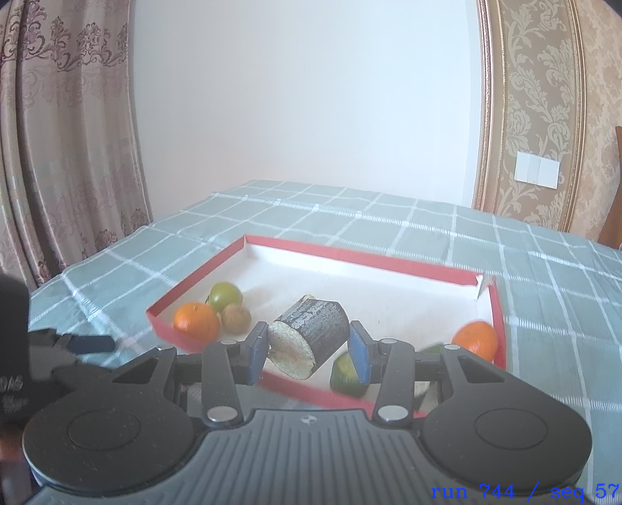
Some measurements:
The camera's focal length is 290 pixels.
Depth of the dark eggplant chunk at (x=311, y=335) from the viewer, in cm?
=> 12.1 cm
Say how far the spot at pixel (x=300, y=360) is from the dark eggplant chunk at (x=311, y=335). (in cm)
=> 1.3 cm
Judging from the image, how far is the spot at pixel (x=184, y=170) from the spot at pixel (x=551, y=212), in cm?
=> 131.7 cm
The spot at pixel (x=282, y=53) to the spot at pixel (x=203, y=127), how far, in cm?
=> 37.9 cm
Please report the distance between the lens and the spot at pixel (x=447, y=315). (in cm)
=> 28.5 cm
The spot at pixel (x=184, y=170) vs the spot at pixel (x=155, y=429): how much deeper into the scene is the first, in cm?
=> 95.6 cm
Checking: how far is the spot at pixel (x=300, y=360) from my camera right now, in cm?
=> 12.3 cm
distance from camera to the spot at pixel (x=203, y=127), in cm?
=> 91.2 cm
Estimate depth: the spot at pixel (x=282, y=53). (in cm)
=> 74.9 cm
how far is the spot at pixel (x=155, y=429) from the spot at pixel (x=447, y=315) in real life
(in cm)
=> 30.0 cm
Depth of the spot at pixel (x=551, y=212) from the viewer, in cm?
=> 69.1 cm
